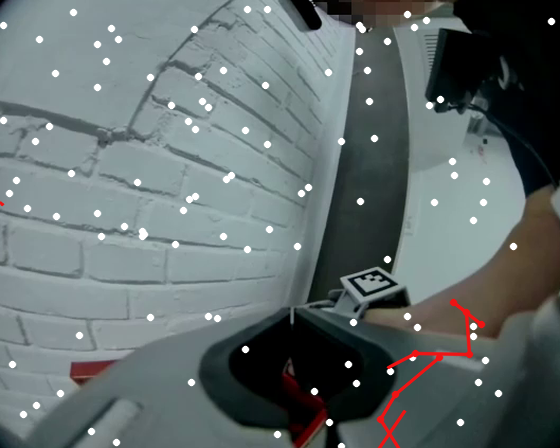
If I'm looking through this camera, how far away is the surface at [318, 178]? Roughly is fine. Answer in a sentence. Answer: It's roughly 17 in from the lens.
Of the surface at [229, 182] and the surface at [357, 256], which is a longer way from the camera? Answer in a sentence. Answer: The more distant is the surface at [357, 256].
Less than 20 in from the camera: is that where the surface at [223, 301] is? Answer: Yes
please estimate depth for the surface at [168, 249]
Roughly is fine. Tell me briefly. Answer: Depth: 8 in.
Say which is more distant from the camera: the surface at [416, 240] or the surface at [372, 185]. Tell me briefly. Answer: Farther: the surface at [416, 240]
